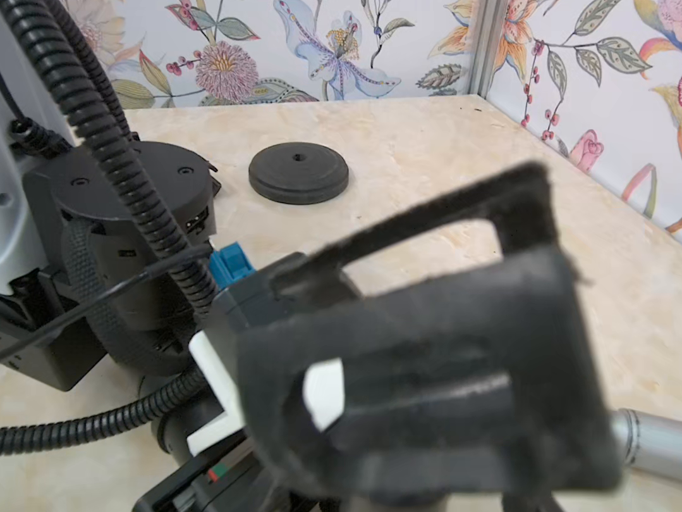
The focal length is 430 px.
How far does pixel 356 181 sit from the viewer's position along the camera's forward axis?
0.504m

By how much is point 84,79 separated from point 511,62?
733 mm

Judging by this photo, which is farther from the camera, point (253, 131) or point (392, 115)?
point (392, 115)

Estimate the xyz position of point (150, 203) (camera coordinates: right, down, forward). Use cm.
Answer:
(-5.8, -1.6, 14.3)

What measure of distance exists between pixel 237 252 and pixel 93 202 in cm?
6.6

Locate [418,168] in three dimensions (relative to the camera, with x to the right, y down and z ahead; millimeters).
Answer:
(102, -105, 535)

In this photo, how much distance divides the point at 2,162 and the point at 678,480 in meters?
0.385

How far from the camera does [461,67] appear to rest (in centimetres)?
77.0

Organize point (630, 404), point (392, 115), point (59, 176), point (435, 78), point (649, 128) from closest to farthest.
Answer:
1. point (59, 176)
2. point (630, 404)
3. point (649, 128)
4. point (392, 115)
5. point (435, 78)

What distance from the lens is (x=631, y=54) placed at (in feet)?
1.608

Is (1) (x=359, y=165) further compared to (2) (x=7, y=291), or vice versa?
(1) (x=359, y=165)

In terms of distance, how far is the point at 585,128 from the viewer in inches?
22.58

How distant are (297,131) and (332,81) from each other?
185mm

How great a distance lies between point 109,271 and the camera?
0.558 feet

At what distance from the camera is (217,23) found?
64.7cm

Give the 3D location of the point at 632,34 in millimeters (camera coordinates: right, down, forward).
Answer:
(366, -258, 484)

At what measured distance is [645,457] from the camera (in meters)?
0.233

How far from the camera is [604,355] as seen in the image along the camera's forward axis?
0.316 metres

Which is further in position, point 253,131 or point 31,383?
point 253,131

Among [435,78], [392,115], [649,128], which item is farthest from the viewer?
[435,78]

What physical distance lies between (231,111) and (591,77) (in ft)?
1.684

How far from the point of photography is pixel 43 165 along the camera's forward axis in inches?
7.74
